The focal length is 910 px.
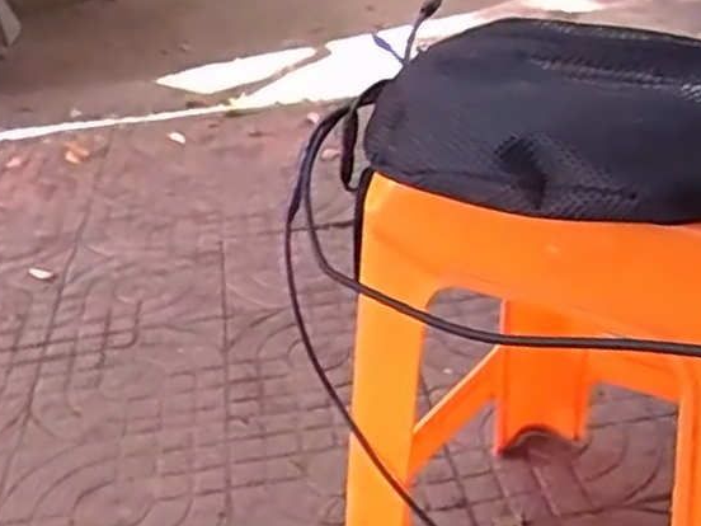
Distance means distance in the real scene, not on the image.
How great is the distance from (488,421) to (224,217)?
0.76 metres

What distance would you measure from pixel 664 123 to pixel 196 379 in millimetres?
870

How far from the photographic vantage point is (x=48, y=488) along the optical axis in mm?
1038

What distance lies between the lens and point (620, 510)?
3.129ft

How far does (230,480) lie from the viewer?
3.386 ft

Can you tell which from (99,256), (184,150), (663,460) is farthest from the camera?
(184,150)

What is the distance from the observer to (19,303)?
1.44 m

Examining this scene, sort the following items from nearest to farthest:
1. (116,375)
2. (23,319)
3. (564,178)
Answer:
(564,178) < (116,375) < (23,319)

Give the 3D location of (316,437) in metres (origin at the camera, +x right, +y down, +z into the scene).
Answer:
(-0.040, 0.207, 1.091)

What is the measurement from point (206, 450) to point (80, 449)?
149mm

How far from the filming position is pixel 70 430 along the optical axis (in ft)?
3.73

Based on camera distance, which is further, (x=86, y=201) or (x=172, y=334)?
(x=86, y=201)

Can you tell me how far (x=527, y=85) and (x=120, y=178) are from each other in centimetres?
151.2

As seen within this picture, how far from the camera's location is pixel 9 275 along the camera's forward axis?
1.53 meters

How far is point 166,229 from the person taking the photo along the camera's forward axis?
1.67 m

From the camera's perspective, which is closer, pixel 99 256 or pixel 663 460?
pixel 663 460

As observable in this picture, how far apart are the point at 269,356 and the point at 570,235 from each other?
2.649 feet

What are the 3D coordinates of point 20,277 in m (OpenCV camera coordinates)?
(-0.532, 0.023, 1.514)

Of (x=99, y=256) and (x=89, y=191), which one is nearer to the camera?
(x=99, y=256)

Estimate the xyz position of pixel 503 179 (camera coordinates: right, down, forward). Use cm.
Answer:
(8.0, -4.4, 47.5)

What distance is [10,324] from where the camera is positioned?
54.00 inches

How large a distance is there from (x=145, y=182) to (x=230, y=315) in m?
0.65

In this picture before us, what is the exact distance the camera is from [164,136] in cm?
216.2
